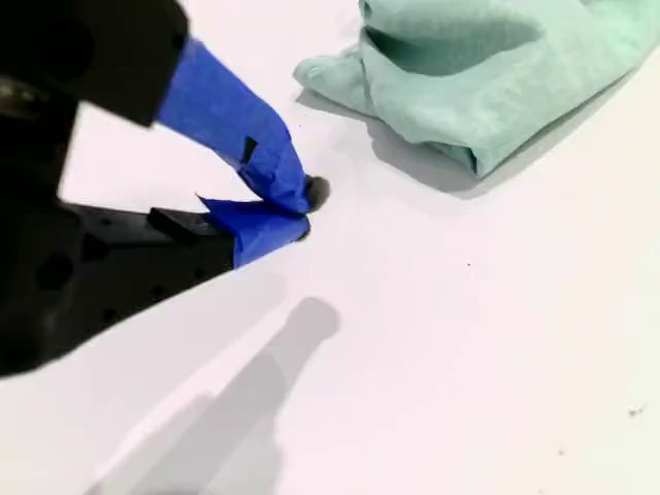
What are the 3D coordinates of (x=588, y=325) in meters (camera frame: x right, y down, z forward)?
(0.059, 0.017, 0.093)

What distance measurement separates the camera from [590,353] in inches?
3.50

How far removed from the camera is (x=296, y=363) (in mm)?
118

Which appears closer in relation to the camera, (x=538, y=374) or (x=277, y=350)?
(x=538, y=374)

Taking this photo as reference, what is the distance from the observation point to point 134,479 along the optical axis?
0.11 metres

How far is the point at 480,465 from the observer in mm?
83

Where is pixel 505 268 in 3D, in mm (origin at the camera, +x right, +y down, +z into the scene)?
(48, 4, 112)

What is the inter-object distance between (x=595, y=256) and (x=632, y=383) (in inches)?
1.37

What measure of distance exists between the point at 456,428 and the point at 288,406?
44 mm

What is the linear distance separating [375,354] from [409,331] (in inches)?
0.44

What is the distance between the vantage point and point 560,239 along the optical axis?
11.2 centimetres

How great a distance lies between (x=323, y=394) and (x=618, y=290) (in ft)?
0.25

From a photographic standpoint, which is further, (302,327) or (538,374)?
(302,327)

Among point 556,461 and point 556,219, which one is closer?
point 556,461

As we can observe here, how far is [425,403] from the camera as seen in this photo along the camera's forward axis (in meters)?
0.10

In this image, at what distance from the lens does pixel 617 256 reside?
0.334ft

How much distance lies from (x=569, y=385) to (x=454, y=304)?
0.03m

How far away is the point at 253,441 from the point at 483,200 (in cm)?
10.1

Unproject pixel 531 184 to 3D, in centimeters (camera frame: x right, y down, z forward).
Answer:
(6.4, -2.2, 13.1)

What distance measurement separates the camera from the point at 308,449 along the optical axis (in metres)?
0.10

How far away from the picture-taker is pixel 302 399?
10.9 cm
